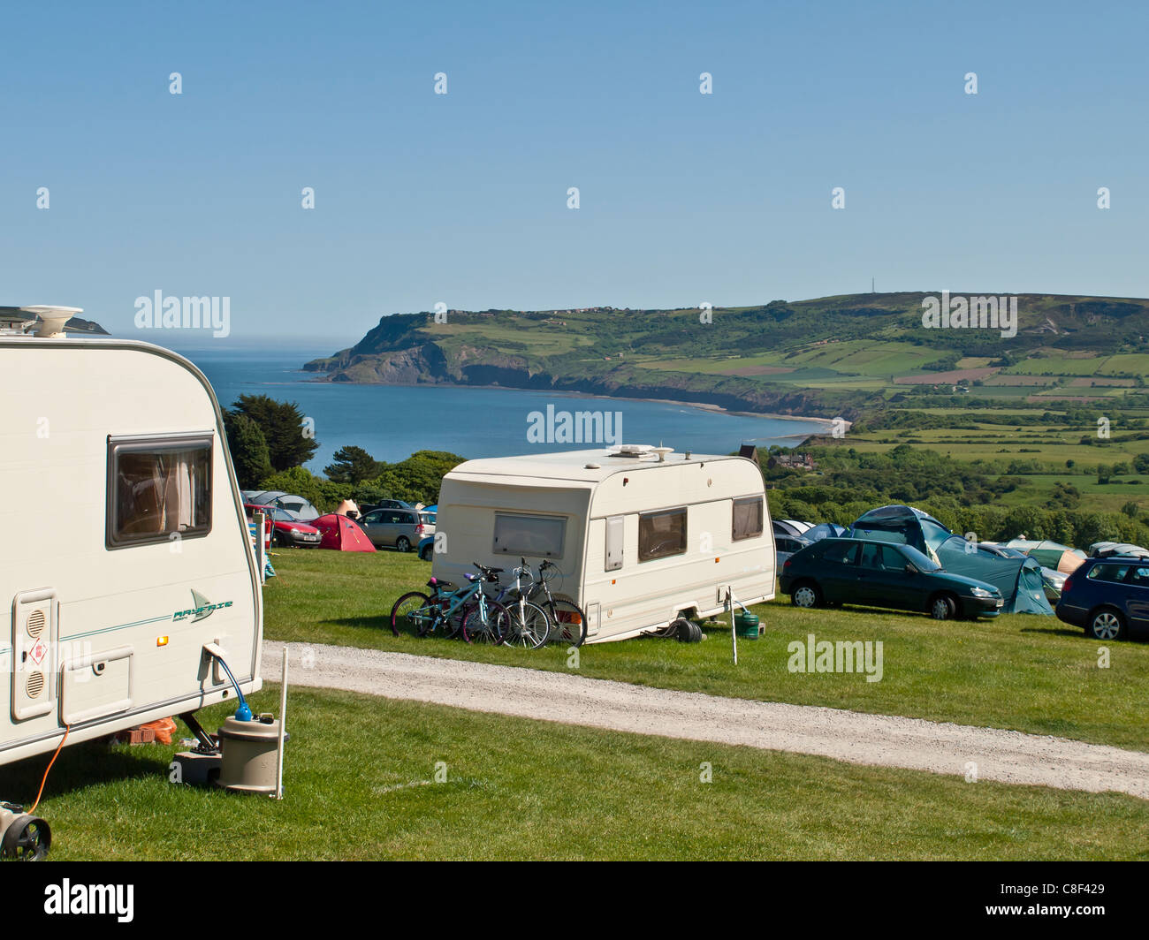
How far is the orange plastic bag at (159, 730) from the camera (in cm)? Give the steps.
Opposite edges: (140, 728), (177, 728)
Real span ≈ 29.2 cm
Apparent span = 177 - 140 = 37 px
Focal length ≈ 1110 px
Depth = focal length × real span / apparent span = 1110 × 29.2 / 37 = 876.0 cm
